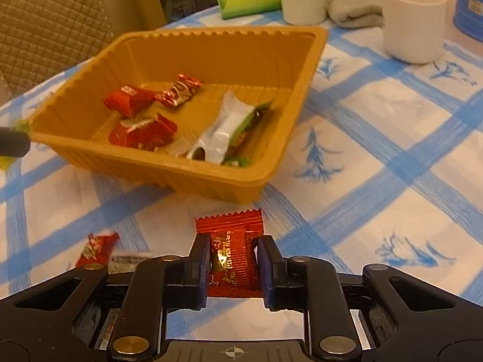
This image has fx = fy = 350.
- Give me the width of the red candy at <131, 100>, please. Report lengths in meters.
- roughly 0.043 meters
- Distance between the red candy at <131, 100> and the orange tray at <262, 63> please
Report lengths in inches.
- roughly 6.0 inches
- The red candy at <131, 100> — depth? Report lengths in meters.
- roughly 0.387 meters
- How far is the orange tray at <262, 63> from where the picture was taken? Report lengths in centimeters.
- roughly 37.8 centimeters
